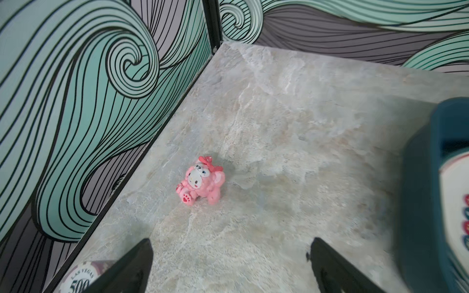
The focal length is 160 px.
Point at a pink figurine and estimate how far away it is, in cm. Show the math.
Location: (204, 180)
Opposite edges: (189, 205), (215, 166)
Apparent span = sqrt((215 - 189)^2 + (205 - 166)^2) = 47 px
Actual span: about 6.1 cm
Depth = focal length * actual span / apparent span = 160 * 6.1 / 47 = 20.8 cm
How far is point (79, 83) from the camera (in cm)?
22.8
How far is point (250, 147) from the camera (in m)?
0.284
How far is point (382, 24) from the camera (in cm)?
32.9
